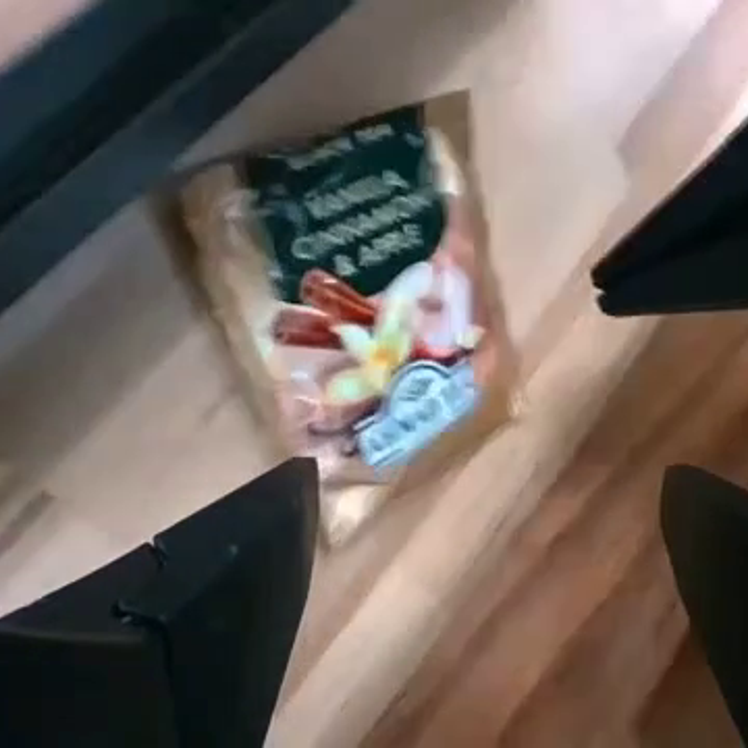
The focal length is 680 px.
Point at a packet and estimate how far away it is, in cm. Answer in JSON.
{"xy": [337, 221], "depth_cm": 12.5}
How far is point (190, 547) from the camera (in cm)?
7.2
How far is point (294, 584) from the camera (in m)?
0.092
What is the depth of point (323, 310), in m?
0.126
